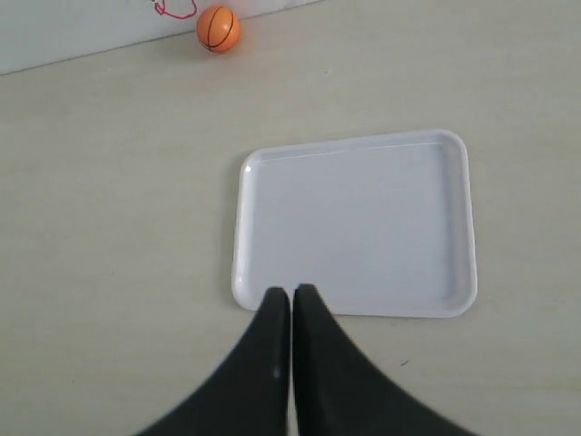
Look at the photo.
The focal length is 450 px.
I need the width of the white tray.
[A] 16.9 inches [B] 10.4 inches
B
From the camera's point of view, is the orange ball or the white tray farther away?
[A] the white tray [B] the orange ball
B
